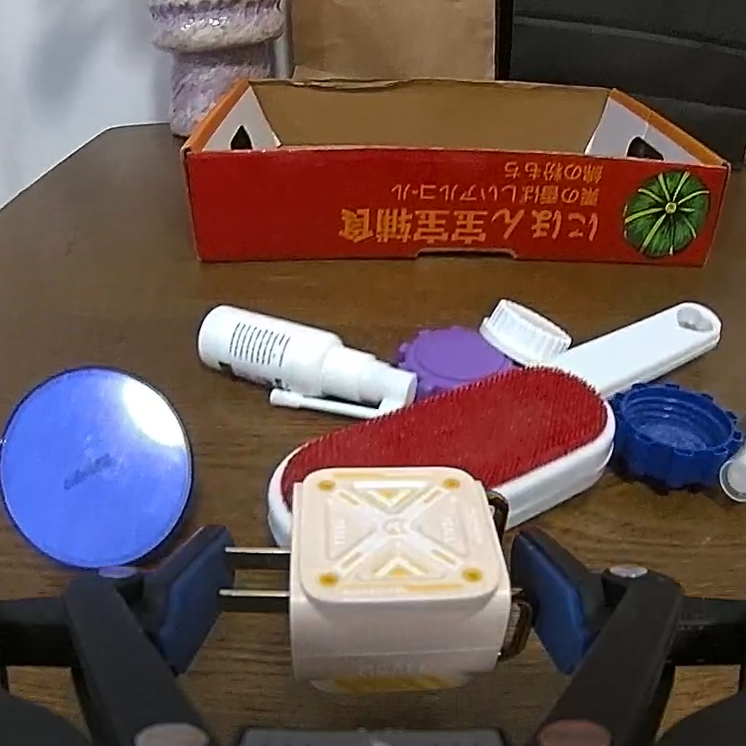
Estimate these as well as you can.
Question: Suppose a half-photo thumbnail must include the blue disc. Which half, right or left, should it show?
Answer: left

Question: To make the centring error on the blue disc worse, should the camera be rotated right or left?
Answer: right

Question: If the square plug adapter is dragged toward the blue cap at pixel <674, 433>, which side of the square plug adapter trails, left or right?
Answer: left

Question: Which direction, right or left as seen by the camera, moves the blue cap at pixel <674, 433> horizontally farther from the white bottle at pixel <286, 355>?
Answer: right

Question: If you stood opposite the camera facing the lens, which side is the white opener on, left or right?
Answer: left

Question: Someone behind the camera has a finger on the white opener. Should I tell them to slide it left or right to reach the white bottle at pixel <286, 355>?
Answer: left

